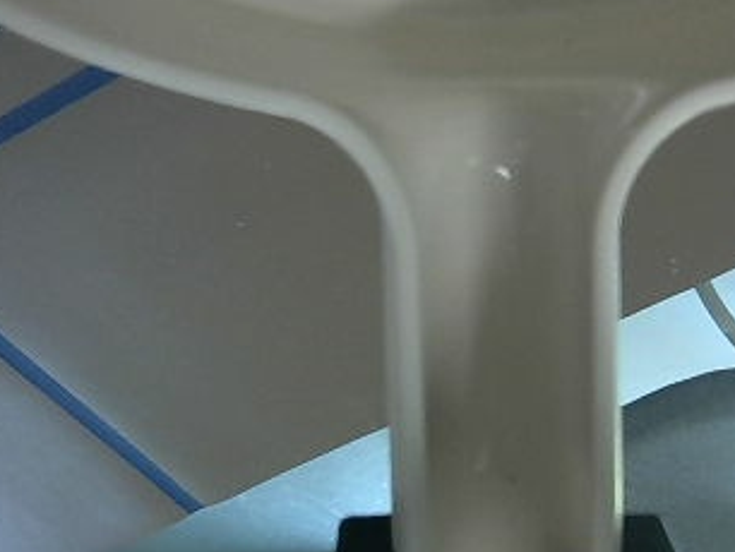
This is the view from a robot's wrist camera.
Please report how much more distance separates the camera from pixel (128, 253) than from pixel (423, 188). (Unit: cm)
About 34.3 centimetres further away.

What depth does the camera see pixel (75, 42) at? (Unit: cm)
Maybe 15.3 centimetres.

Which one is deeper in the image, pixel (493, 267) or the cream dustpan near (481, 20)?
The cream dustpan near (481, 20) is the farther one.

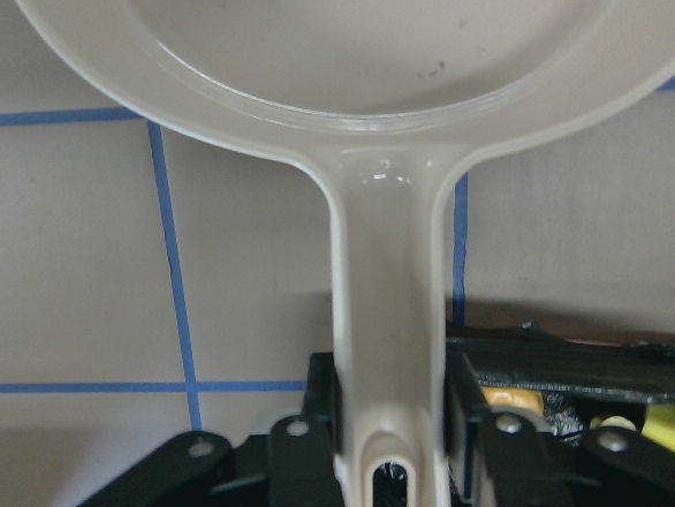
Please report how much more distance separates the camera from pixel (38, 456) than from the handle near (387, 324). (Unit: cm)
About 37.8 centimetres further away.

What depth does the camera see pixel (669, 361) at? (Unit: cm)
Maybe 40.6 centimetres.

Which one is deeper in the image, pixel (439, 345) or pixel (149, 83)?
Pixel (149, 83) is the farther one.

